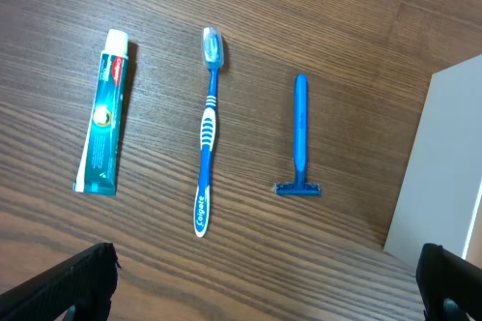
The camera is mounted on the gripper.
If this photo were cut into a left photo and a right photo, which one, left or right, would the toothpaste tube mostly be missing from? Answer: right
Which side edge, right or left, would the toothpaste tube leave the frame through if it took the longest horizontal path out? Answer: right
